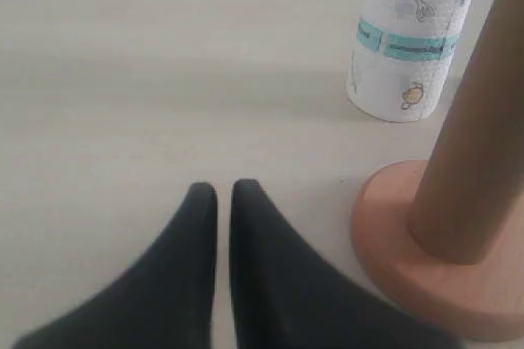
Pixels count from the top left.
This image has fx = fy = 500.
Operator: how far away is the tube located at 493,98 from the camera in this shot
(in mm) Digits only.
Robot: 247
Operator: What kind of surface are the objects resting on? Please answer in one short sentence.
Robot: The objects are resting on a flat, pale surface.
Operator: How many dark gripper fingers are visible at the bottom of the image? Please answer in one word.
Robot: Two
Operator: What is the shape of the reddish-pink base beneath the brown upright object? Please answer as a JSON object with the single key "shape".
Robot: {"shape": "round"}
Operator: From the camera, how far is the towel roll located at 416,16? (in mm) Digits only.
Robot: 388
